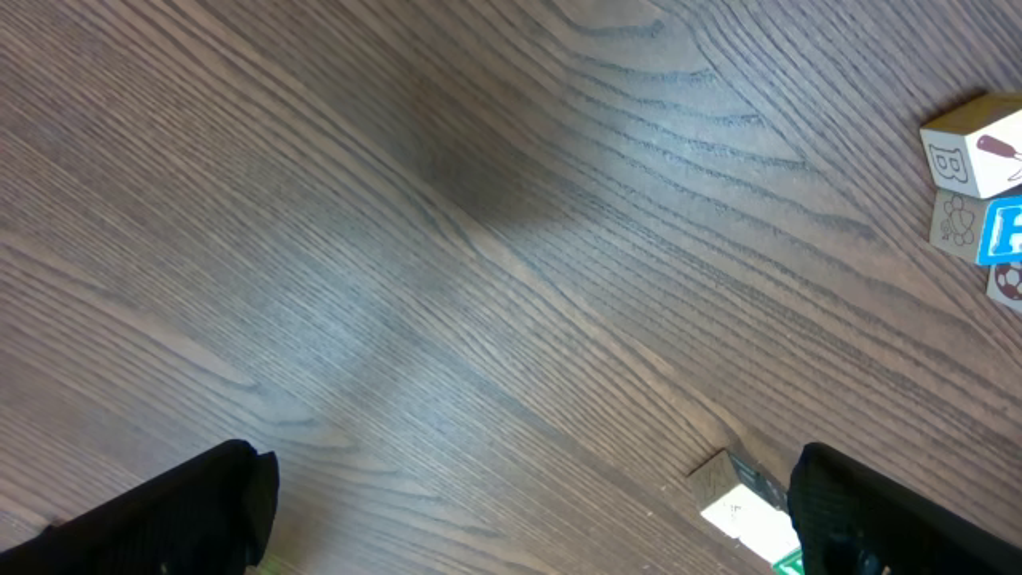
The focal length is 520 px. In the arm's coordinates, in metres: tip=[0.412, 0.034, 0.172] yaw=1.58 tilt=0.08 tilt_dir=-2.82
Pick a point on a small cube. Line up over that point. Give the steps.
Small cube: at (974, 136)
Where the gripper would land: (520, 223)
Gap right in the image ~ 0.181 m
Gap up in the image ~ 0.048 m
Image right, in the arm's axes = (cos(yaw), sin(yaw)) = (cos(1.58), sin(1.58)) = (-0.009, 1.000)
Image up, in the arm's axes = (-sin(yaw), cos(yaw)) = (-1.000, -0.009)
Move = gap right * image right + gap up * image up = 0.181 * (-0.009, 1.000) + 0.048 * (-1.000, -0.009) = (-0.050, 0.181) m
Target = tip + move = (0.412, 0.034) + (-0.050, 0.181) = (0.362, 0.215) m
Distance to move = sqrt((-0.050)**2 + 0.181**2) = 0.188 m
Lined up to begin with (within 0.02 m)? 0.188 >= 0.02, so no
